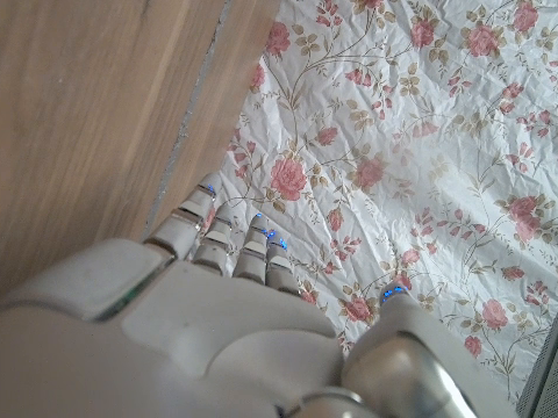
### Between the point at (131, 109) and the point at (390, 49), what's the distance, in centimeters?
Approximately 54.8 cm

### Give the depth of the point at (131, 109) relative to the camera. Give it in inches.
Approximately 7.3 in

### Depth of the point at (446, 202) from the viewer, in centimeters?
Approximately 57.2 cm

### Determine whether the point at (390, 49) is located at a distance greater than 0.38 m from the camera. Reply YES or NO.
YES

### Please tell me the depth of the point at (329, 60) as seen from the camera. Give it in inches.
Approximately 21.5 in

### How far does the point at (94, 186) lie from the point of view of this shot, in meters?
Approximately 0.174 m

